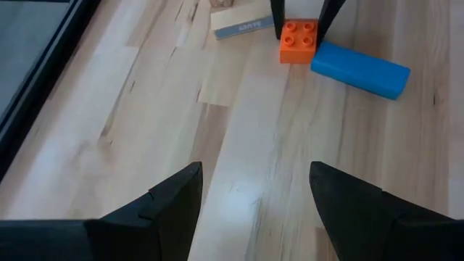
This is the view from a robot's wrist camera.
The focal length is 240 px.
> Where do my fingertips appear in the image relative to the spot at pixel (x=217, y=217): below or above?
above
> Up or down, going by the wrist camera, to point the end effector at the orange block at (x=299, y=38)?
up
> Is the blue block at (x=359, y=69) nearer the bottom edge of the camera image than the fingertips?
no
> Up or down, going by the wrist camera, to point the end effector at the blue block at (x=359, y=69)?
up
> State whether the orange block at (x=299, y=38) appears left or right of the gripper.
right
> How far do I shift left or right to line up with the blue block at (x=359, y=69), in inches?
right 3.7 inches
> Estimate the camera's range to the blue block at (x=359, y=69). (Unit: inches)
7.7 inches
